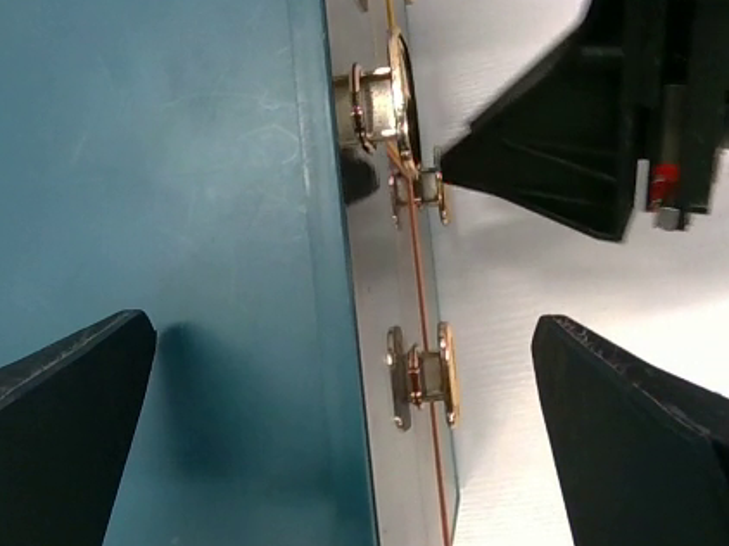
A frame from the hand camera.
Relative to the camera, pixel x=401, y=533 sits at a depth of 6.8 in.
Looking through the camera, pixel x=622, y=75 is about 7.5 in away.
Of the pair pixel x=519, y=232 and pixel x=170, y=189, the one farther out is pixel x=519, y=232.
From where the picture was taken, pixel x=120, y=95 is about 6.3 in away.
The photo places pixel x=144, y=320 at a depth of 5.8 in.
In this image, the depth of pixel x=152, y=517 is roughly 6.1 in.
